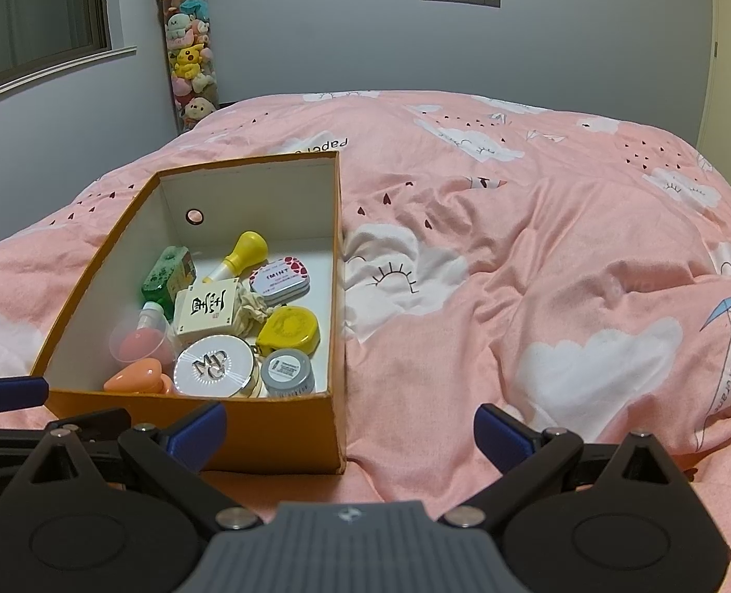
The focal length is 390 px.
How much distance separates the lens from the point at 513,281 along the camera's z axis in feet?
1.276

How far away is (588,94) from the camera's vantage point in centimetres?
174.7

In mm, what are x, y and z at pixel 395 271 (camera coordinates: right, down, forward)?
(33, -27, 432)

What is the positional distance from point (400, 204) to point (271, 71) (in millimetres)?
1903

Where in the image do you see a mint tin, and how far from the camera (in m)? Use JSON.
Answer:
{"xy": [280, 279], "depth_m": 0.393}

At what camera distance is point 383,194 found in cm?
48.6

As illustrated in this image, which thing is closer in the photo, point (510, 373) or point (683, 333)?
point (683, 333)

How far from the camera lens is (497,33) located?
164.3cm

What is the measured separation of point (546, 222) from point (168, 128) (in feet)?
7.115

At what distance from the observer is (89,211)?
0.514 meters

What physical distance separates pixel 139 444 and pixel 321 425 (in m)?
0.143

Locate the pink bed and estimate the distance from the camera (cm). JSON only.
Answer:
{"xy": [540, 255], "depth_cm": 37.8}

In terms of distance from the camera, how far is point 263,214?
441 millimetres

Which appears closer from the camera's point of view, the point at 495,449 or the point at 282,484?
the point at 495,449

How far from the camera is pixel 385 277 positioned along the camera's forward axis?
42.9cm

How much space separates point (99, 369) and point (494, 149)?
0.796 metres

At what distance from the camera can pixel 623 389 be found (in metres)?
0.222

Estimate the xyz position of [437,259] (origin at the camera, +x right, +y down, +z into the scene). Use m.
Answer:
(0.081, -0.041, 0.433)
